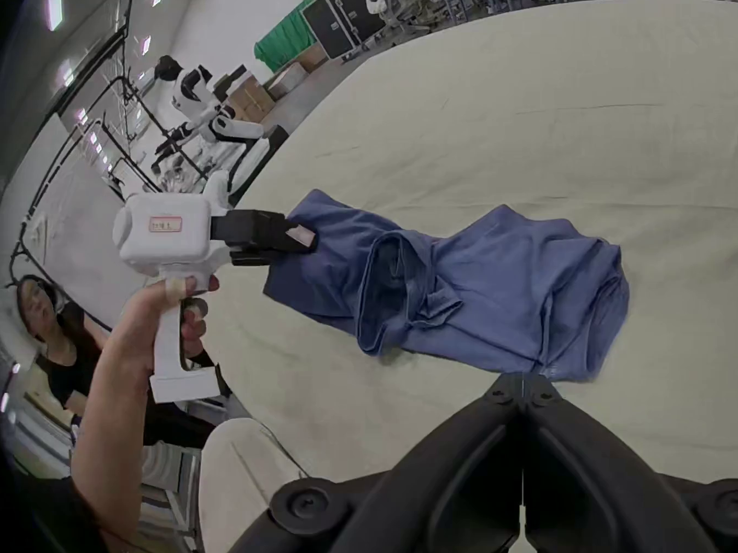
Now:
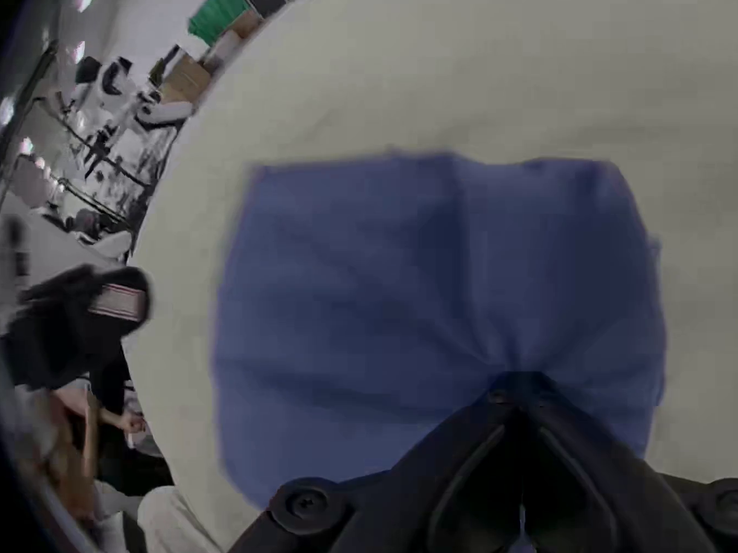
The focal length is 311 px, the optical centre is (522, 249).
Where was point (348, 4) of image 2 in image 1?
[458, 102]
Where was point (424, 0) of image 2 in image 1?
[520, 122]
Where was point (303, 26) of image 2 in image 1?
[418, 106]
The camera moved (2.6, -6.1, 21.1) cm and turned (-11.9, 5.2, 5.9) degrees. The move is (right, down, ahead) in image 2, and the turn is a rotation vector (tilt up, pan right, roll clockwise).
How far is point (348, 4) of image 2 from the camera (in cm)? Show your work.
Match in image 1: (458, 102)
Lens distortion: too large to triangulate
Depth ≈ 31.0 cm
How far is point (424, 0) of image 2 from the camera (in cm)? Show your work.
Match in image 1: (520, 122)
Lens distortion: too large to triangulate
Depth ≈ 24.5 cm
